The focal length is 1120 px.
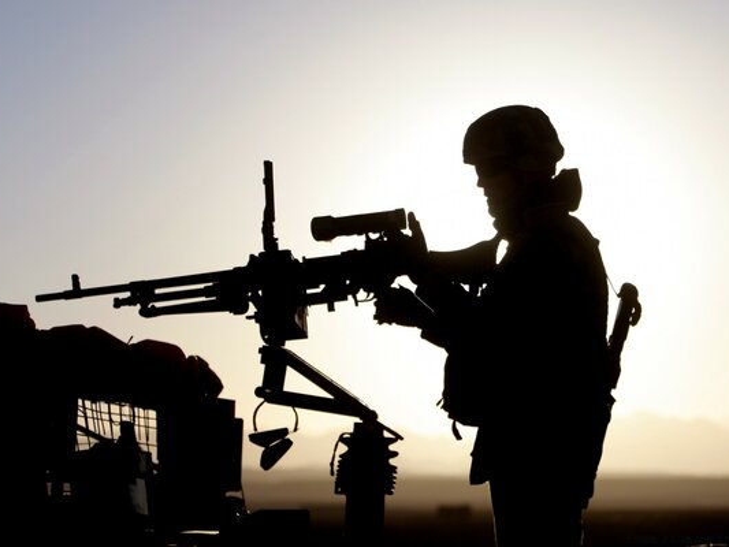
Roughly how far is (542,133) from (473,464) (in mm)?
1885

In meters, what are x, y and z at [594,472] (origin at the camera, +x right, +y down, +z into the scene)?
(1.18, 1.02, 5.75)

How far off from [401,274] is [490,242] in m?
0.61

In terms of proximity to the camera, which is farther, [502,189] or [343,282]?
[343,282]

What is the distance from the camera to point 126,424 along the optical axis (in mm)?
6383

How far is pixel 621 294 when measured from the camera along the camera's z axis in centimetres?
655

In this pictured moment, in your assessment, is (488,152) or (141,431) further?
(141,431)

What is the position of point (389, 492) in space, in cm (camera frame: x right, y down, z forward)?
(13, 117, 599)

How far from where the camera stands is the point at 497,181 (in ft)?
20.5

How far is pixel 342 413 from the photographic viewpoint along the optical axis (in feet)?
22.0

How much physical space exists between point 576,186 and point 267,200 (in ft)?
8.54

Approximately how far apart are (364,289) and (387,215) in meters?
0.58

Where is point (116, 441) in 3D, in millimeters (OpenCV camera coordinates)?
(-1386, 938, 6282)

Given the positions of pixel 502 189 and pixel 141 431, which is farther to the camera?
pixel 141 431

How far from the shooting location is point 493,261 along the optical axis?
7119 millimetres

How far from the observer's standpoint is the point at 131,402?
283 inches

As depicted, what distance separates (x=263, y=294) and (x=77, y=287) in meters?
2.19

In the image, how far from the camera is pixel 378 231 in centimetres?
741

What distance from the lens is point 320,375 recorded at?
6.88m

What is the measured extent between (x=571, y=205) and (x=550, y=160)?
0.96 feet

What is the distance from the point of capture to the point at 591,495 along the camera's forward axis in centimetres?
566
